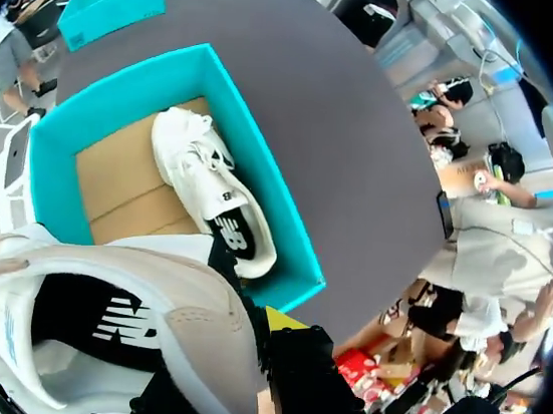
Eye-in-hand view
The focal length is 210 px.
(1) what is distance of the shoe at column 195, row 161 to the camera
Use cm. Number only.
Solution: 25.4
(2) Edge to edge, how wide is the shoe at column 195, row 161 (cm)? Number only.
Solution: 7.3
(3) Tell me the distance between the camera and the logo at column 235, row 241. Use cm. Number only.
Solution: 30.0
